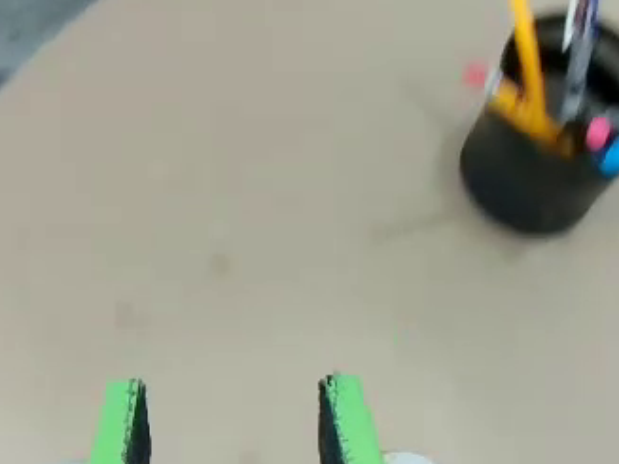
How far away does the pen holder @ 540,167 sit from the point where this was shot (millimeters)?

292

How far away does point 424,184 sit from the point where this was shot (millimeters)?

374

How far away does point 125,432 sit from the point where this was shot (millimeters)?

122

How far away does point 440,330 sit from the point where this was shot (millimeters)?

347

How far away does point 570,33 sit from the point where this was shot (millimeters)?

294

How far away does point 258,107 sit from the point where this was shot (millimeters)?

389

